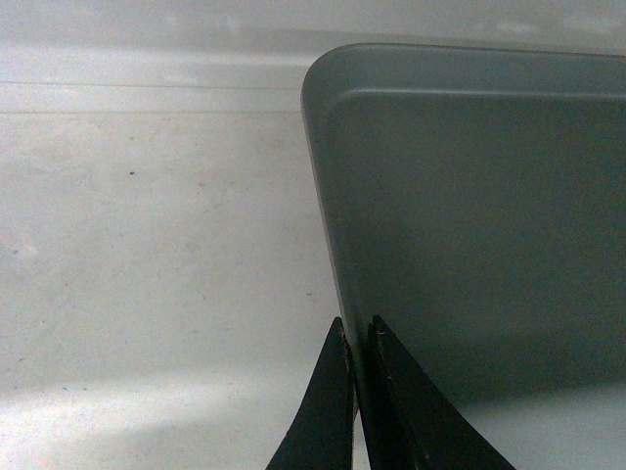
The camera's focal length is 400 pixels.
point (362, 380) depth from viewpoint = 3.4 inches
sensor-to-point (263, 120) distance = 12.2 inches
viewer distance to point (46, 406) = 6.2 inches
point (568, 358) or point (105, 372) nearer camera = point (568, 358)
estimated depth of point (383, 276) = 4.5 inches
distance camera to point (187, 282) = 8.0 inches
